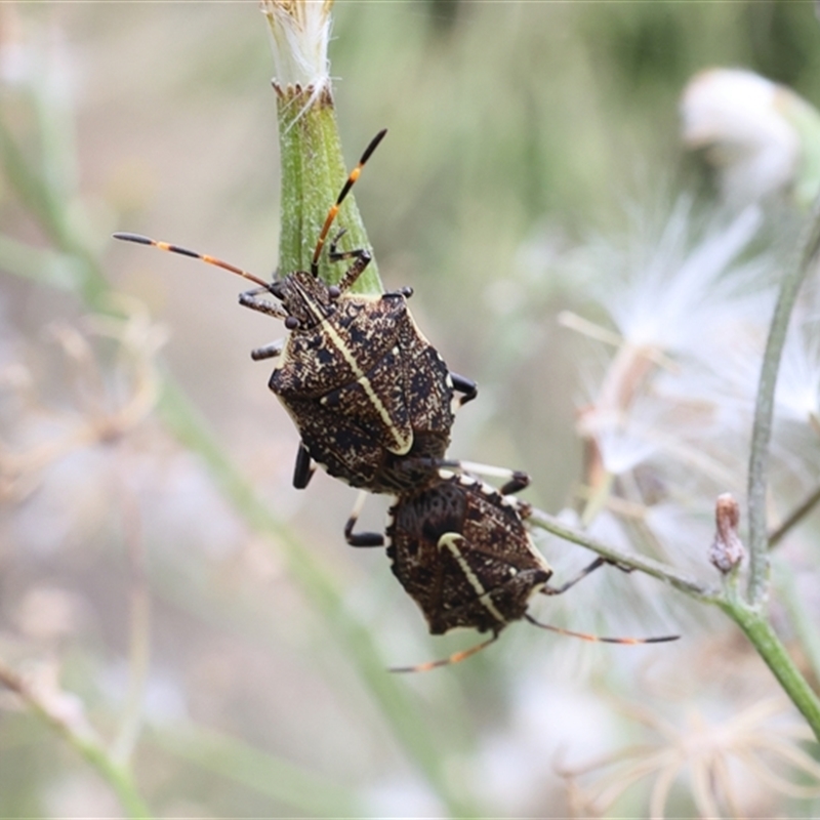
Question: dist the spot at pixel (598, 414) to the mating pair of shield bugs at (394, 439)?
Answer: 12 mm

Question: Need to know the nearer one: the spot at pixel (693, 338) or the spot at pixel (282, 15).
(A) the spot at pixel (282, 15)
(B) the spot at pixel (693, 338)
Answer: A

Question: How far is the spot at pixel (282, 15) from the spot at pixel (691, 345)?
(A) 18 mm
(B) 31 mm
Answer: B

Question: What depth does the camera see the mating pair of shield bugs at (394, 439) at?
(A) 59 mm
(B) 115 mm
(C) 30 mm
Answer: A

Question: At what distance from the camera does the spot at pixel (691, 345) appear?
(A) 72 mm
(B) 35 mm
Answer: A

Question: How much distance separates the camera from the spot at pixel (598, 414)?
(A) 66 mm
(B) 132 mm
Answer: A

